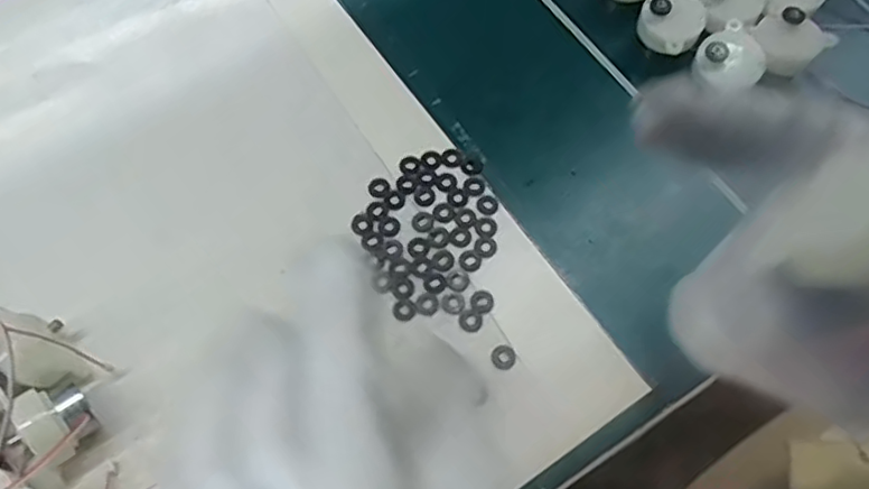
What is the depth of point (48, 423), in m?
0.264
